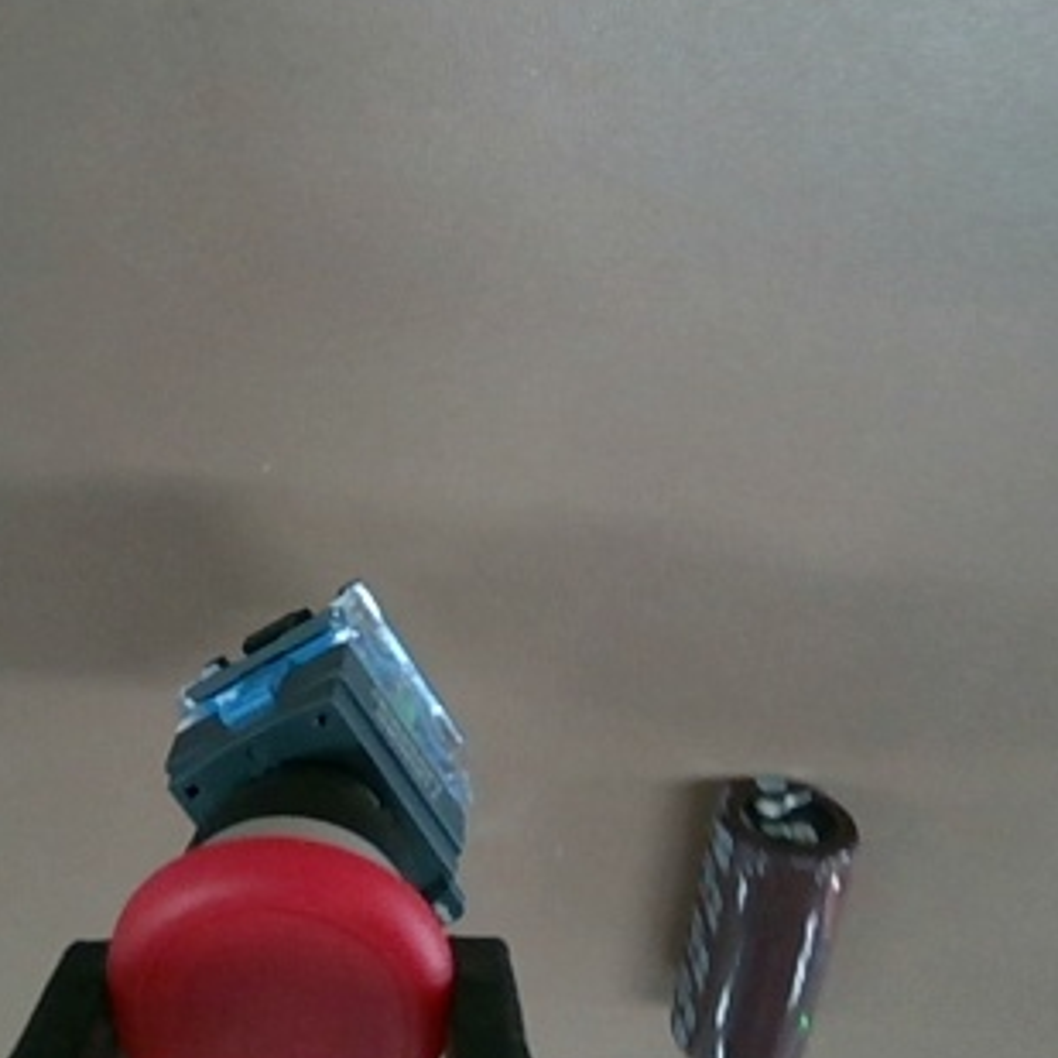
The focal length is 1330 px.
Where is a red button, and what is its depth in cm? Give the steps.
Position in the image: (279, 970)
Edges: (111, 991), (446, 991)
Size in pixels = 446 - 111 = 335 px
Actual size ≈ 3.7 cm
Distance = focal length * actual size / size in pixels = 1330 * 3.7 / 335 = 14.7 cm
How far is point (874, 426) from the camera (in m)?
0.258
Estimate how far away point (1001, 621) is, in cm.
27.5
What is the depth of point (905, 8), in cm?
22.9
